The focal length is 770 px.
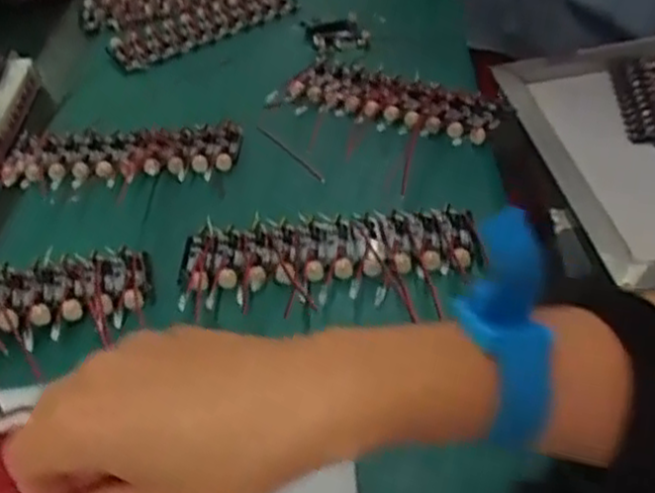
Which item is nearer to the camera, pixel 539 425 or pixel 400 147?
pixel 539 425

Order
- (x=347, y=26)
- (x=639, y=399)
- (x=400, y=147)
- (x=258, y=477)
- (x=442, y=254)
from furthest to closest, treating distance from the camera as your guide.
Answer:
(x=347, y=26), (x=400, y=147), (x=442, y=254), (x=639, y=399), (x=258, y=477)

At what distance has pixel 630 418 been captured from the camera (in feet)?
0.834

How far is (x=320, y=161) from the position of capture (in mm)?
456

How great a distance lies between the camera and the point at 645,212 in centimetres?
69.4

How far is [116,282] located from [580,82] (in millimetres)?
753

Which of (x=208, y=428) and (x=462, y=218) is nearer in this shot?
(x=208, y=428)

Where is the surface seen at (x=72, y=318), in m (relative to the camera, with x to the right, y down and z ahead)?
(-0.134, 0.038, 0.410)

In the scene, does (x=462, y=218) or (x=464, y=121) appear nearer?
(x=462, y=218)

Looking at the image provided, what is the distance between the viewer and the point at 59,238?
0.457 m

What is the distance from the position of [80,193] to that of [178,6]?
260mm

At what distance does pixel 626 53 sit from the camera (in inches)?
40.66

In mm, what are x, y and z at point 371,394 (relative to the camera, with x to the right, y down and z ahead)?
(13, 45, 235)

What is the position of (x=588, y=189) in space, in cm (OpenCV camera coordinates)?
(27.9, -6.1, 81.9)

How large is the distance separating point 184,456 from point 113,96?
458 millimetres

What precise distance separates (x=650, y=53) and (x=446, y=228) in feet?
2.417

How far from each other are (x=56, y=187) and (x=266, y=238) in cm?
14.6

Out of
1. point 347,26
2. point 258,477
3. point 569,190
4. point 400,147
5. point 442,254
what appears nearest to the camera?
point 258,477

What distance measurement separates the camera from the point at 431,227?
1.419 ft

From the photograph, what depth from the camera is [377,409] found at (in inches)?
9.19

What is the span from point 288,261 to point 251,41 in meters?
0.273

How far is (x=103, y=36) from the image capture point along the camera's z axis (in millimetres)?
661

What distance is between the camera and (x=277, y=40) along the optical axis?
0.621 metres
